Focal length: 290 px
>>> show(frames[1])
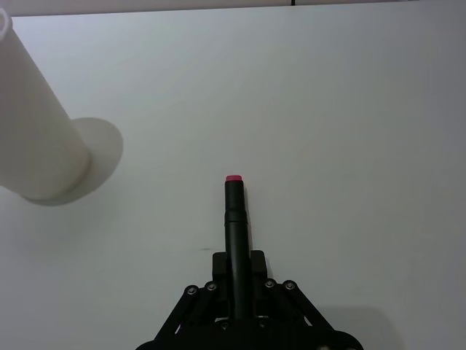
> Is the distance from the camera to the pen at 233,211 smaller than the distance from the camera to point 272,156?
Yes.
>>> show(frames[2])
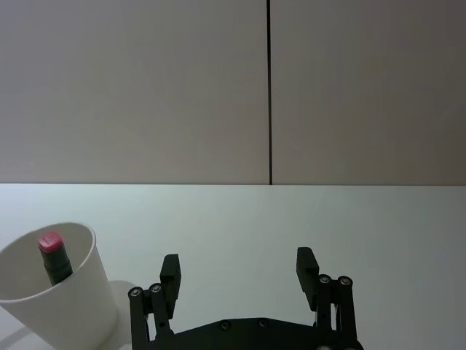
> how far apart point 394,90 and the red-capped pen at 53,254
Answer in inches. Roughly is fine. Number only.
17
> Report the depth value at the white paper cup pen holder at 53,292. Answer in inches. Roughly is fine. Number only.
9
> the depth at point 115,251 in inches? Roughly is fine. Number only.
16
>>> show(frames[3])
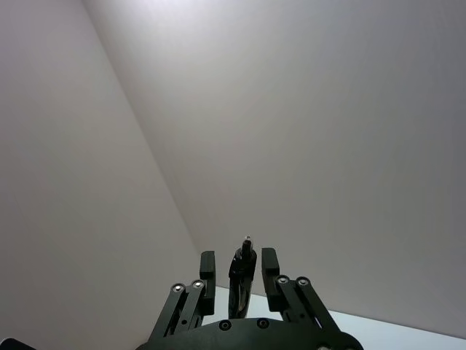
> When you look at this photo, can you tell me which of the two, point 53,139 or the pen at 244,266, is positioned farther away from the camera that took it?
point 53,139
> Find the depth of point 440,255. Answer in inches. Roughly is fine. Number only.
18
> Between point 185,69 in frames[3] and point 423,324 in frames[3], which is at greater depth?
point 185,69 in frames[3]
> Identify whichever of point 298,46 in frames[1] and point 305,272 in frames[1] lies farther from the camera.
point 298,46 in frames[1]
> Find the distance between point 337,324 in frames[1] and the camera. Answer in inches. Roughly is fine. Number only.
7
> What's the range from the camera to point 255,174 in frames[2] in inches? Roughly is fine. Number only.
20
